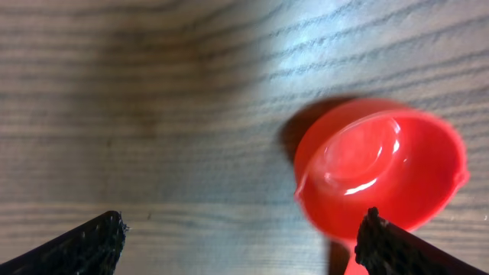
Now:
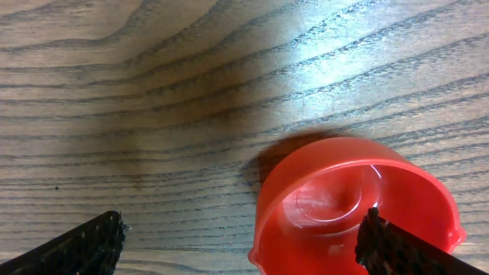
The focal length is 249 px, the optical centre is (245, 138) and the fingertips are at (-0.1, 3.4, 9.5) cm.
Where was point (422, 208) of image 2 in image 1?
[434, 155]
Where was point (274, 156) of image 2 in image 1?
[306, 119]
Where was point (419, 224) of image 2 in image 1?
[430, 171]
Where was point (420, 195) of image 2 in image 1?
[434, 143]
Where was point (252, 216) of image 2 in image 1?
[286, 171]
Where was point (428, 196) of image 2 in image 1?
[440, 144]
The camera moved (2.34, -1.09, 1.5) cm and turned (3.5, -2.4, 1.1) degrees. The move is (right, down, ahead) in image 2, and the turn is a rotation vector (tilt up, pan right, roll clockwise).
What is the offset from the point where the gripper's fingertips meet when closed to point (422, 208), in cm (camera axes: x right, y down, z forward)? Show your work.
In image 1: (434, 155)
Lens distortion: small
Without the rotation = (434, 155) rotated by (-3.5, 2.4, -1.1) degrees = (453, 167)
Shift in y = 167 − 208 = -41 px
Pixels from centre = 167 − 138 = 29 px
Depth = (focal length × move down − pixels from centre × move ahead) / shift = (249 × (-1.09) − 29 × 1.5) / (-41) = (-271.41 − 43.5) / (-41) = -314.91 / (-41) = 7.7 cm
Right of the camera = (x − centre x) × depth / focal length = (422 − 245) × 7.7 / 249 = 5.5 cm
Down from the camera = (y − centre y) × depth / focal length = (208 − 138) × 7.7 / 249 = 2.2 cm
From the fingertips = (right, down, depth) − fingertips = (5.5, 2.2, 7.7) − (-0.1, 3.4, 9.5) = (5.6, -1.2, -1.8) cm
Would the fingertips close on that exact spot? no
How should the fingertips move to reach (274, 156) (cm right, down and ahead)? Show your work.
In image 1: (306, 119)
Lens distortion: small
Without the rotation = (306, 119) rotated by (-3.5, 2.4, -1.1) degrees = (317, 133)
Shift in x = 317 − 274 = 43 px
Pixels from centre = 317 − 245 = 72 px
Depth = (focal length × move right − pixels from centre × move ahead) / shift = (249 × 2.34 − 72 × 1.5) / 43 = (582.66 − 108) / 43 = 474.66 / 43 = 11.0 cm
Right of the camera = (x − centre x) × depth / focal length = (274 − 245) × 11.0 / 249 = 1.3 cm
Down from the camera = (y − centre y) × depth / focal length = (156 − 138) × 11.0 / 249 = 0.8 cm
From the fingertips = (right, down, depth) − fingertips = (1.3, 0.8, 11.0) − (-0.1, 3.4, 9.5) = (1.4, -2.6, 1.5) cm
Would the fingertips close on that exact spot? no
